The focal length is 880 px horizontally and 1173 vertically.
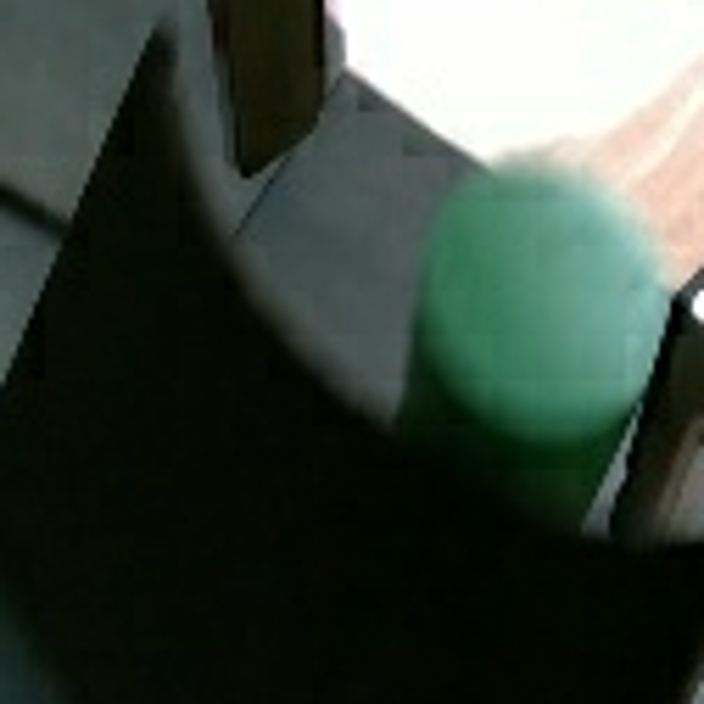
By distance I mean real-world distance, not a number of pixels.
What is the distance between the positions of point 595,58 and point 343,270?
0.794 feet

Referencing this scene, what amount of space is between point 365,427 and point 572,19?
55.5 cm

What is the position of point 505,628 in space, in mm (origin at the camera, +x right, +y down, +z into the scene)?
(18, 24, 100)

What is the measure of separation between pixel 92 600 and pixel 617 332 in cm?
8.6

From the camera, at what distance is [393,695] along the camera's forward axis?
4.19 inches

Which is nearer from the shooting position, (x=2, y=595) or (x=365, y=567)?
(x=365, y=567)

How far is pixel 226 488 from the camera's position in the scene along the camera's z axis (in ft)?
0.42

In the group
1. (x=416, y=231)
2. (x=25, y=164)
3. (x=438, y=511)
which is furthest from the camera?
(x=416, y=231)

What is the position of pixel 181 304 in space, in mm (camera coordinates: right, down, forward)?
(-27, -5, 140)

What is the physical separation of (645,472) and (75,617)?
9.0 centimetres

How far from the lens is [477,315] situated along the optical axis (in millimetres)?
109

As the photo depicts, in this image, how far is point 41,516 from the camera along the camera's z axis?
14.9cm

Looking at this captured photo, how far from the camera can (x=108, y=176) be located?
155 mm

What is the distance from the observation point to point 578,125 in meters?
0.60

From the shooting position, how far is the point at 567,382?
0.11 m

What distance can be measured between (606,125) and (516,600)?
529 millimetres

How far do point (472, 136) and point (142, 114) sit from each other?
50.5 cm

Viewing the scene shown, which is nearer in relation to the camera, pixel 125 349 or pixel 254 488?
pixel 254 488

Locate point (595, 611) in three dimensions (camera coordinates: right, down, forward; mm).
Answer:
(27, 22, 95)

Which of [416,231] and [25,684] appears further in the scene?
[416,231]

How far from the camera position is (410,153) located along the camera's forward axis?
54.4 centimetres

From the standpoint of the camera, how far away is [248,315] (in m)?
0.13

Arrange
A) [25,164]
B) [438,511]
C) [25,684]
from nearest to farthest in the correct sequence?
[438,511] < [25,684] < [25,164]
